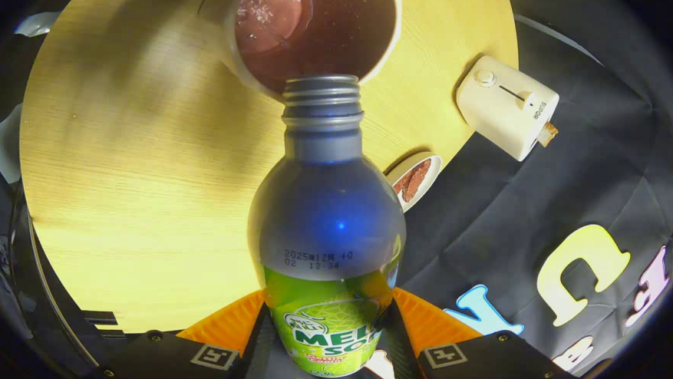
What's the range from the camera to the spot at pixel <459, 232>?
0.662 m
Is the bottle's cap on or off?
Off
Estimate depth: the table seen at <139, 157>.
0.183 m
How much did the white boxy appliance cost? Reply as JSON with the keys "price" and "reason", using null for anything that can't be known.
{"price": null, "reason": "The photo doesn't show what the appliance cost."}
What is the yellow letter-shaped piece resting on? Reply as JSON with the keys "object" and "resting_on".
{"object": "yellow letter-shaped piece", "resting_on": "black fabric"}
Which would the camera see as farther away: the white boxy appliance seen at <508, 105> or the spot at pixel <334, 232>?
the white boxy appliance seen at <508, 105>
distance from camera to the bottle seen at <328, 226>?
0.078 m
